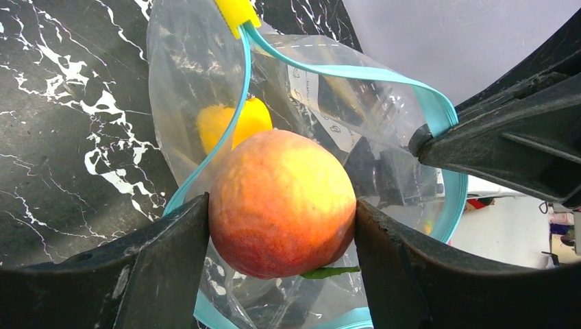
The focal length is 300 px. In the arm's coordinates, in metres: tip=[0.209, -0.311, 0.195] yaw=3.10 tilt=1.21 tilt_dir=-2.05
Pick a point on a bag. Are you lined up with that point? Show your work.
Bag: pixel (257, 303)
Going straight down, the gripper lands at: (281, 204)
Gap right in the image ~ 0.153 m (measured in the arm's xy plane; from this camera angle, the point appears left of the landing spot)
Gap up in the image ~ -0.121 m
Image right, in the arm's axes = (cos(yaw), sin(yaw)) = (cos(3.10), sin(3.10)) = (-0.999, 0.042)
Image up, in the arm's axes = (-sin(yaw), cos(yaw)) = (-0.042, -0.999)
Move = gap right * image right + gap up * image up = 0.153 * (-0.999, 0.042) + (-0.121) * (-0.042, -0.999) = (-0.148, 0.127) m
Target = tip + move = (0.209, -0.311) + (-0.148, 0.127) = (0.061, -0.184) m
Length of the move = sqrt((-0.148)**2 + 0.127**2) = 0.195 m
Lined up (within 0.02 m)? 0.195 >= 0.02, so no
